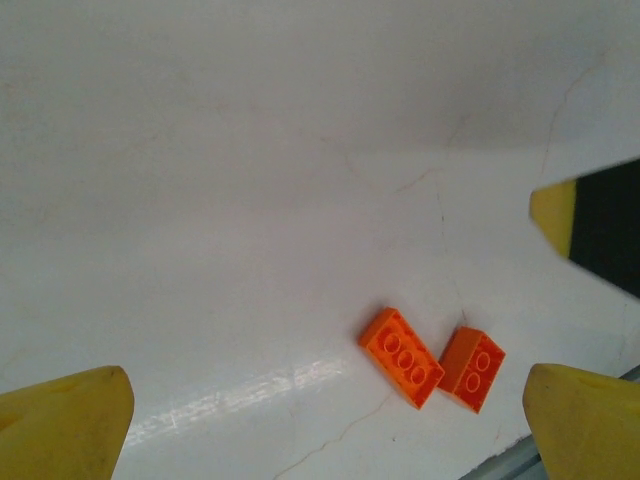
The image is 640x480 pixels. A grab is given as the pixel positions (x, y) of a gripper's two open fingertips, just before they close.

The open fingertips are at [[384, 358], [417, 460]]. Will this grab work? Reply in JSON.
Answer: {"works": false, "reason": "finger_hits_object"}

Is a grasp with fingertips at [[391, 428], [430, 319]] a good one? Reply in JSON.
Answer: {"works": true}

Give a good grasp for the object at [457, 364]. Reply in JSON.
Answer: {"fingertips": [[407, 422], [473, 321]]}

